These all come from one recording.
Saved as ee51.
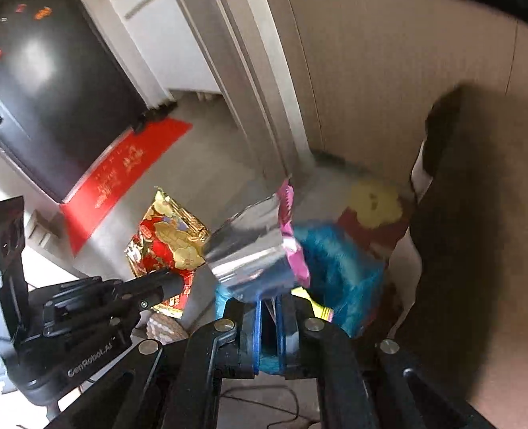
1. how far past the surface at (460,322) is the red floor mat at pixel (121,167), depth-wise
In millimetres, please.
The red floor mat at pixel (121,167) sits 1207 millimetres further back.
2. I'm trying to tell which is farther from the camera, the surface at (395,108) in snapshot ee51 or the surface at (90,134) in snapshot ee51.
The farther one is the surface at (90,134) in snapshot ee51.
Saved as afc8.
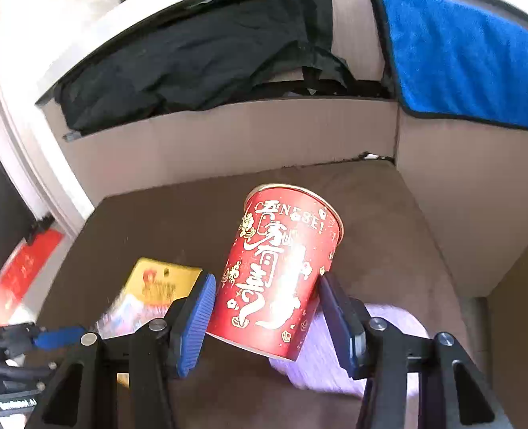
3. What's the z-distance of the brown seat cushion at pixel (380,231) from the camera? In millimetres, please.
The camera is 238 millimetres from the brown seat cushion at pixel (380,231).
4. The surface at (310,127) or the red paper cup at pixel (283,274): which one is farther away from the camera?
It's the surface at (310,127).
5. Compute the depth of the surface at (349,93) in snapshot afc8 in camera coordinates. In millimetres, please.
Estimated at 290 millimetres.
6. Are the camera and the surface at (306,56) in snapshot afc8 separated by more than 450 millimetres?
no
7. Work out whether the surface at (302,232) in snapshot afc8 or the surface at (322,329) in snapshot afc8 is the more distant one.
The surface at (322,329) in snapshot afc8 is more distant.
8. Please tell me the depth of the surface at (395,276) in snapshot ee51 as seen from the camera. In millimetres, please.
I'd estimate 404 millimetres.
